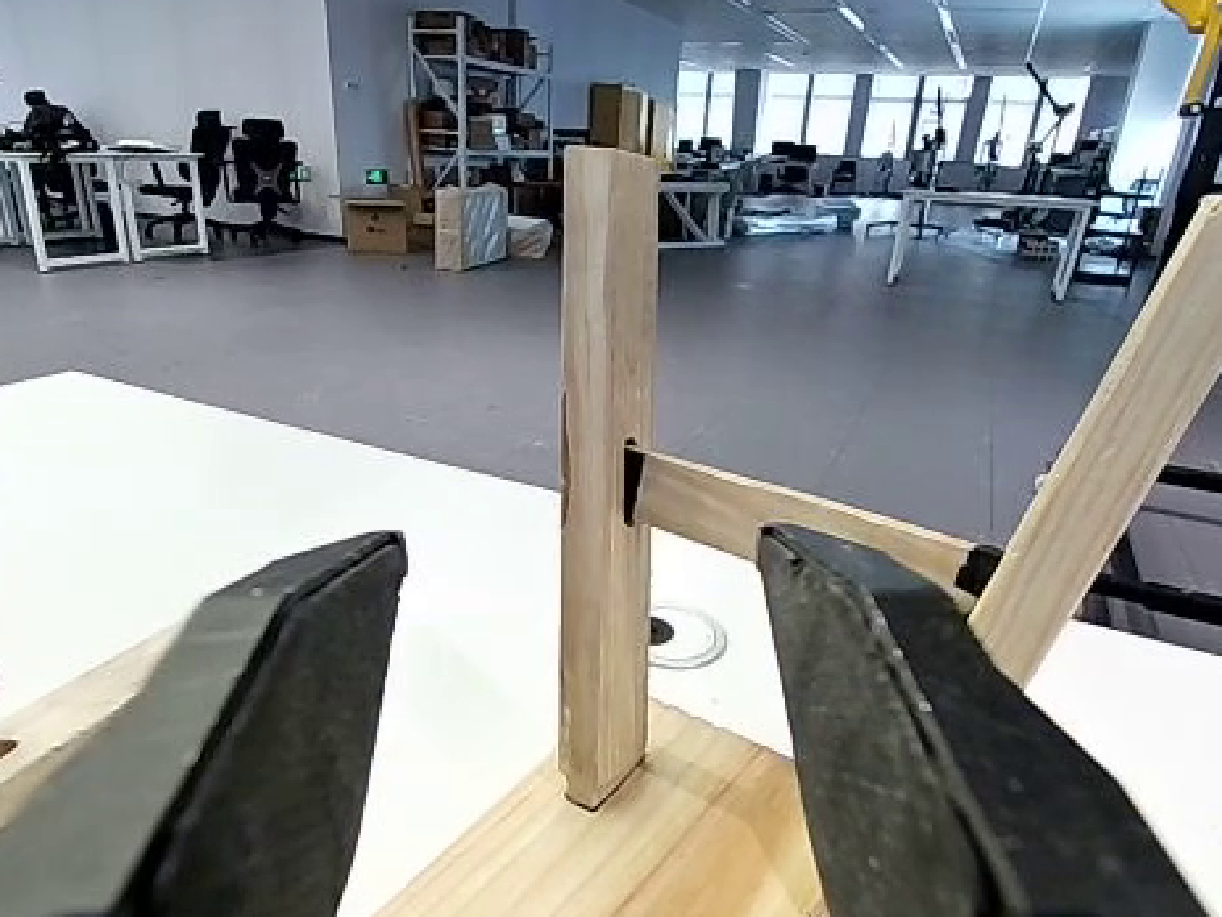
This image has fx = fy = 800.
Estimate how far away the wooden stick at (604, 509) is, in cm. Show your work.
Physical size ≈ 21.5 cm
Endpoints: (599, 805), (612, 151)
Size in the image = √((612 - 599)² + (805 - 151)²) = 654 px
Distance from the camera = focal length · physical size / size in the image = 800 · 21.5 / 654 = 26.3 cm
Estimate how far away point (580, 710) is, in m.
0.279
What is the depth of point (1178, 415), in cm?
17.0
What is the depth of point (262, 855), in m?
0.065
